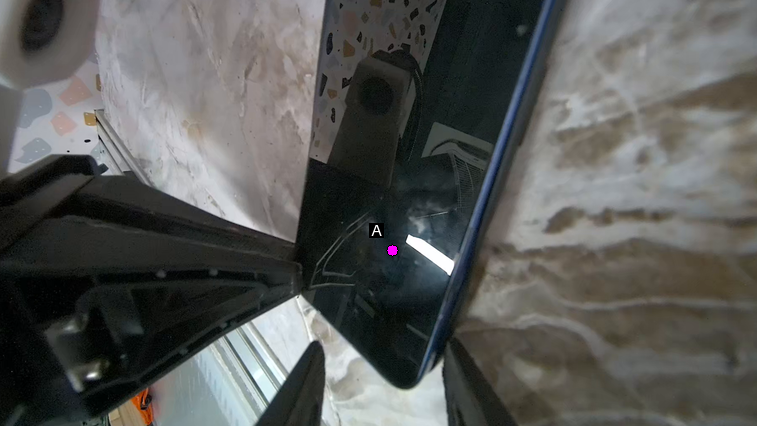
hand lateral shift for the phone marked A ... Right 4 mm.
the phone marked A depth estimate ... 101 mm.
